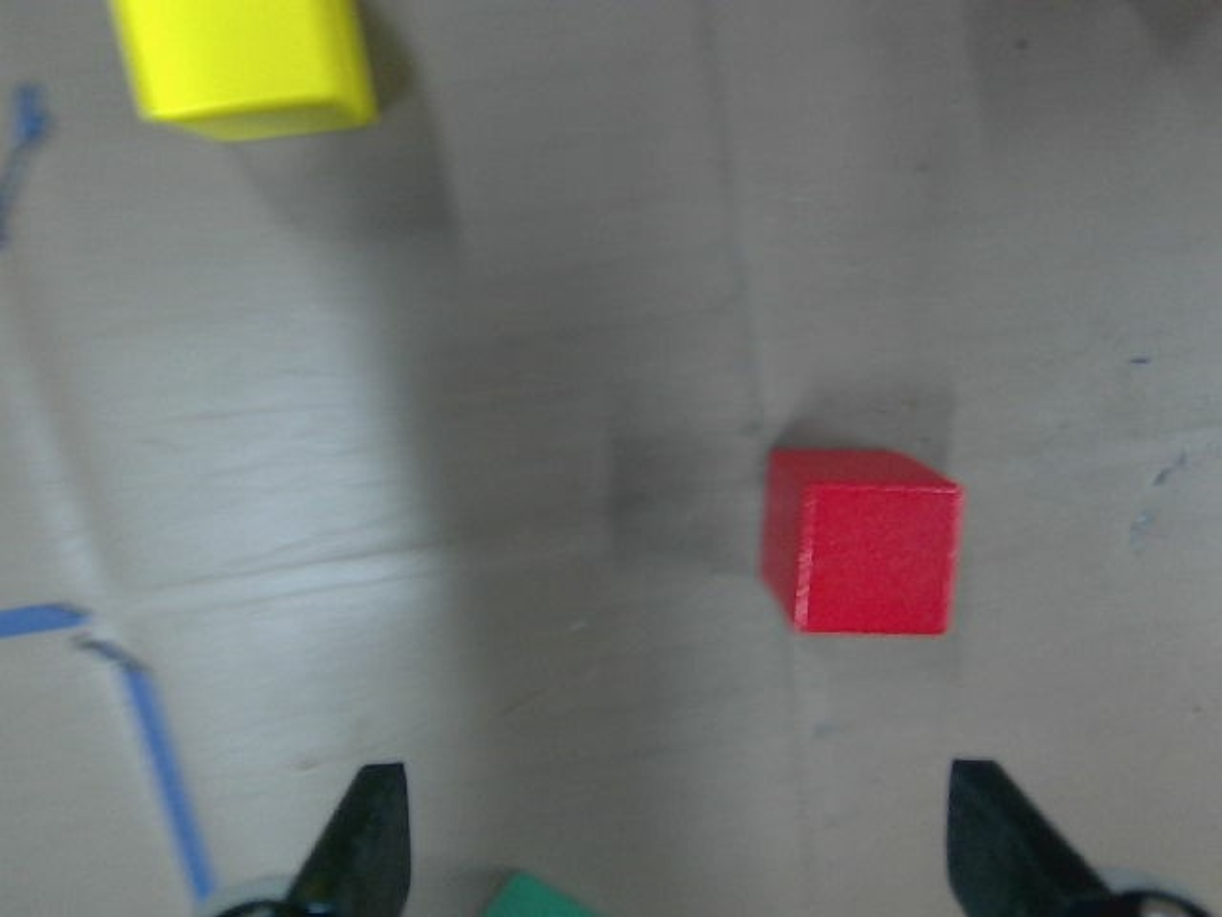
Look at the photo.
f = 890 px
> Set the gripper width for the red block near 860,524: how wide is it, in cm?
Approx. 6.4 cm
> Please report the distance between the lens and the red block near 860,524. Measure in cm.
Approx. 27.7 cm
